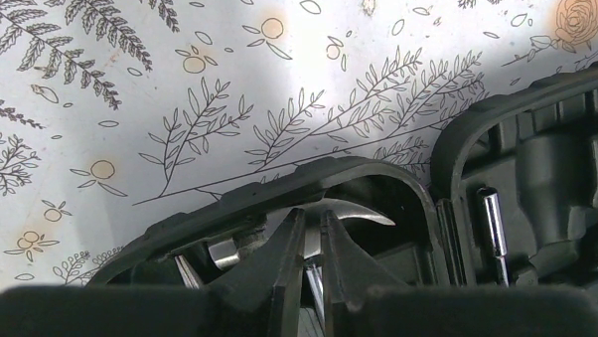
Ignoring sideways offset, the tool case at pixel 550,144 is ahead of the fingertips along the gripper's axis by 0.05 m.
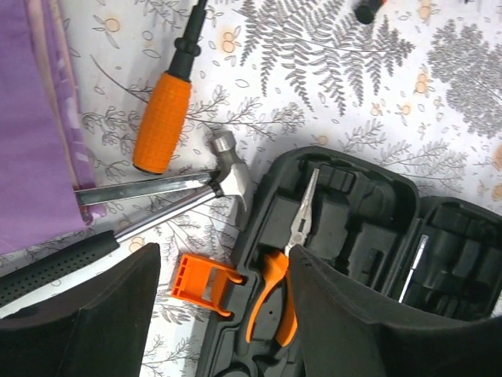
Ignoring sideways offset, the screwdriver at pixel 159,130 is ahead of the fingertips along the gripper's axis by 0.09 m.
